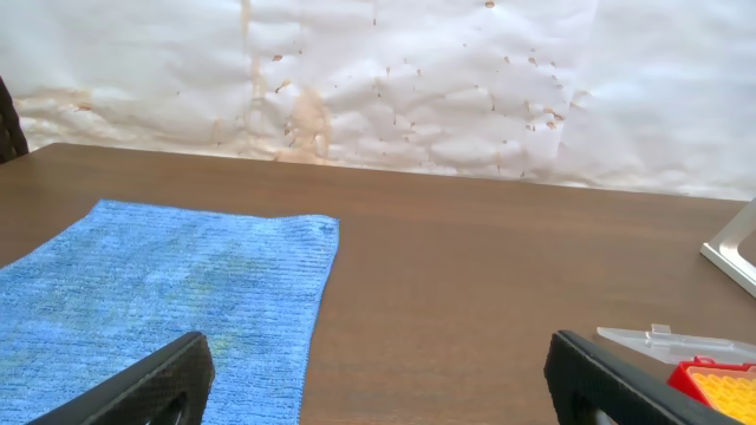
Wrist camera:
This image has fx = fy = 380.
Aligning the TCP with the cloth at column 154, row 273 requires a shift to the left.
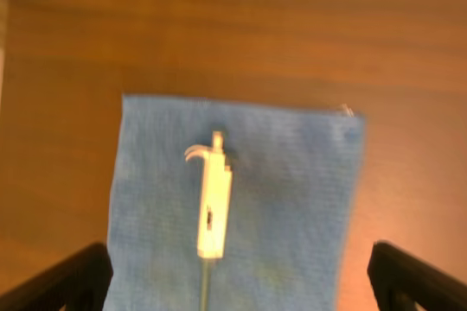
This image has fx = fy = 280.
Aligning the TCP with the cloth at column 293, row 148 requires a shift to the right.
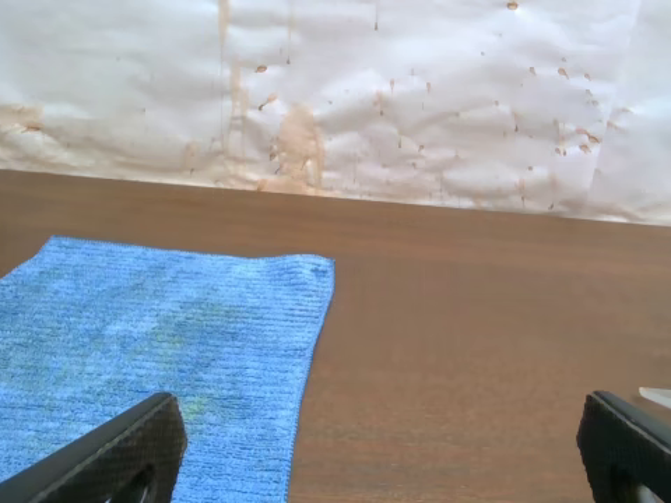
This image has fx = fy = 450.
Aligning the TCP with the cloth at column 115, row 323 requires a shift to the left.
